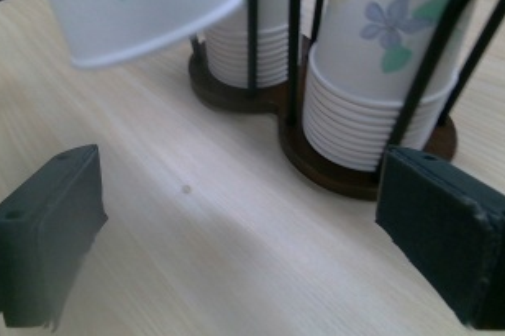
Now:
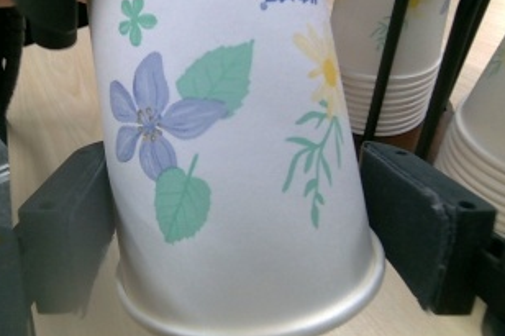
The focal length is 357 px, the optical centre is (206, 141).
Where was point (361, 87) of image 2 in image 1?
[238, 44]
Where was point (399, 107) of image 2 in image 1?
[269, 59]
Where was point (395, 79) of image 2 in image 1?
[262, 33]
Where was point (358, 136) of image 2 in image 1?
[243, 90]
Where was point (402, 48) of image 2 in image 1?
[264, 4]
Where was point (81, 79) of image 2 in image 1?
out of view
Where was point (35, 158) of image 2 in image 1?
out of view
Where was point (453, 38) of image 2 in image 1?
out of view
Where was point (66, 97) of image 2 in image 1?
out of view
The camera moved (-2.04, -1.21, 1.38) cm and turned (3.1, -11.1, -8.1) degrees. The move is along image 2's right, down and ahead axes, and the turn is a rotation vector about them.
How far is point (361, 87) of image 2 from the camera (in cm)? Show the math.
In image 1: (238, 44)
Lens distortion: small
With the camera's turn undone = (238, 44) rotated by (-3.1, 11.1, 8.1) degrees = (321, 72)
Disparity in x = 321 - 361 = -40 px
Pixels from centre = 321 - 206 = 115 px
Depth = (focal length * move right - pixels from centre * move ahead) / disparity = (357 * (-2.04) - 115 * 1.38) / (-40) = (-728.28 - 158.7) / (-40) = -886.98 / (-40) = 22.2 cm
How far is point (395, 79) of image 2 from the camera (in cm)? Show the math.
In image 1: (262, 33)
Lens distortion: small
With the camera's turn undone = (262, 33) rotated by (-3.1, 11.1, 8.1) degrees = (349, 63)
Disparity in x = 349 - 395 = -46 px
Pixels from centre = 349 - 206 = 143 px
Depth = (focal length * move right - pixels from centre * move ahead) / disparity = (357 * (-2.04) - 143 * 1.38) / (-46) = (-728.28 - 197.34) / (-46) = -925.62 / (-46) = 20.1 cm
